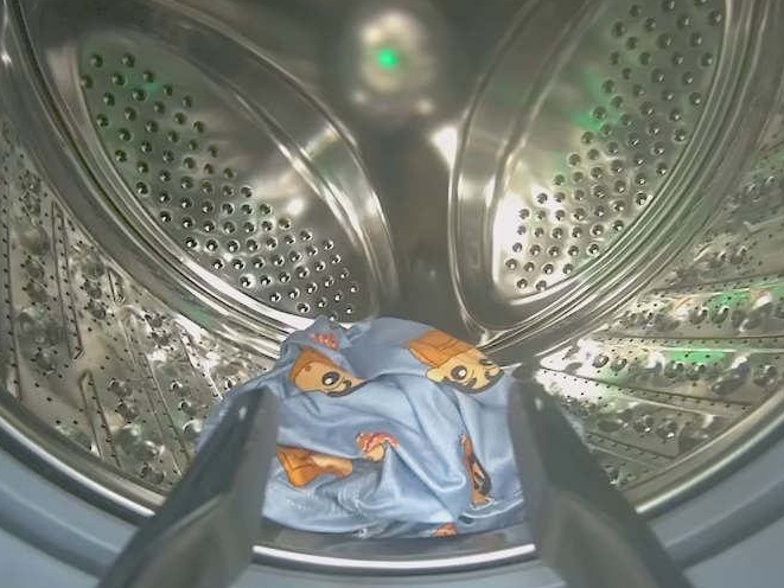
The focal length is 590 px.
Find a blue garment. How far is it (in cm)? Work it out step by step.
Pixel: (395, 454)
Edge pixels: (361, 324), (361, 536)
Span in the image = 536 − 324 = 212 px
Actual span ≈ 10.5 cm
Depth = focal length × actual span / span in the image = 590 × 10.5 / 212 = 29.2 cm
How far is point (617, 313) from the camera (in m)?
0.481
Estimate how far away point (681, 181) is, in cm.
45.3
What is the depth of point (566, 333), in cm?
50.3
